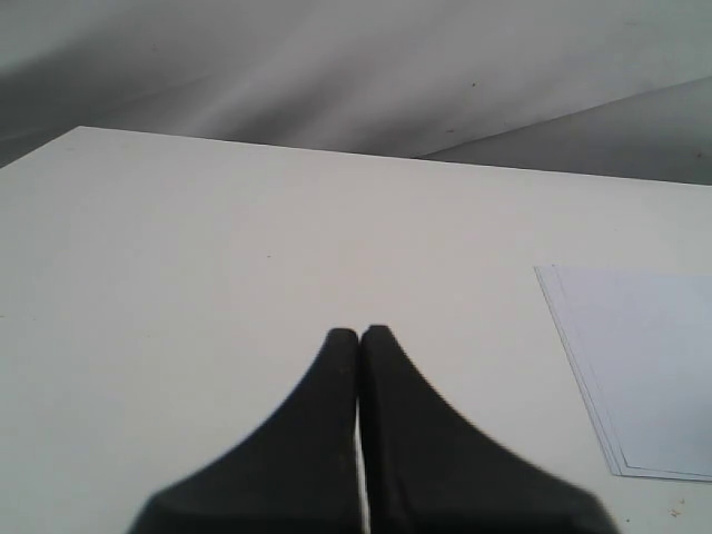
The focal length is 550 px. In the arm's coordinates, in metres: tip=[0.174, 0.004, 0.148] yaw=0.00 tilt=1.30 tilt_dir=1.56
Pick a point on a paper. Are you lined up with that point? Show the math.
Paper: at (634, 328)
Going straight down, the gripper lands: below the image
Gap right in the image ≈ 0.221 m
Gap up in the image ≈ 0.227 m
Image right, in the arm's axes = (cos(yaw), sin(yaw)) = (cos(0.00), sin(0.00)) = (1.000, 0.000)
Image up, in the arm's axes = (-sin(yaw), cos(yaw)) = (0.000, 1.000)
Move = gap right · image right + gap up · image up = 0.221 · (1.000, 0.000) + 0.227 · (0.000, 1.000) = (0.221, 0.227) m
Target = tip + move = (0.174, 0.004) + (0.221, 0.227) = (0.395, 0.231) m
Distance to move = √(0.221² + 0.227²) = 0.317 m
Lined up (within 0.02 m)? 0.317 ≥ 0.02, so no
